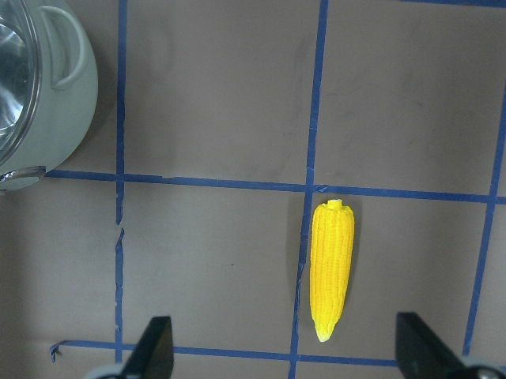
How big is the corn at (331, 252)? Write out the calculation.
Physical size ≈ 18.4 cm
Endpoints: (325, 341), (335, 200)
Size in the image = √((335 − 325)² + (341 − 200)²) = 141 px
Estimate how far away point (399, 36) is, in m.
0.438
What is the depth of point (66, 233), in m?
0.483
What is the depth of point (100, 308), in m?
0.498
